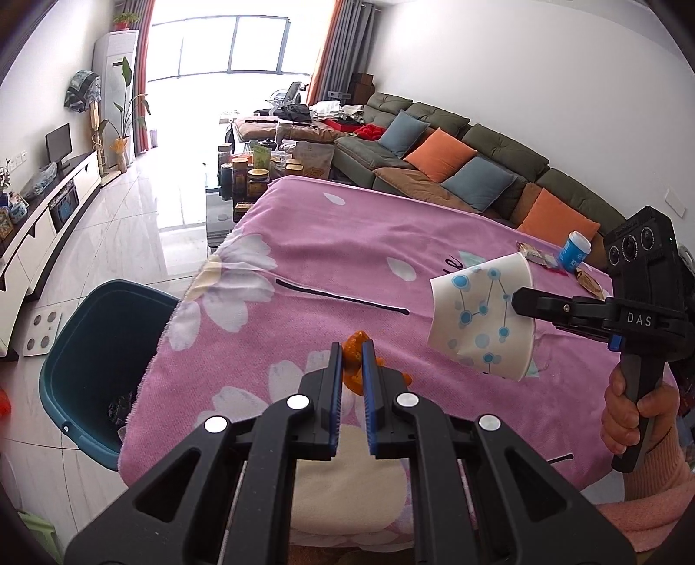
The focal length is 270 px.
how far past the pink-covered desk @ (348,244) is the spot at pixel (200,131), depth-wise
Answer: 2.80 m.
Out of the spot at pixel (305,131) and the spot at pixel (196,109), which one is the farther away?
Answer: The spot at pixel (196,109).
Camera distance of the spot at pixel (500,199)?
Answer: 1.44 m.
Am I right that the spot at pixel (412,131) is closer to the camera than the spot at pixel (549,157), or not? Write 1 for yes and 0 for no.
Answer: 0
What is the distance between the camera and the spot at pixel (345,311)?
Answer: 0.23 m.
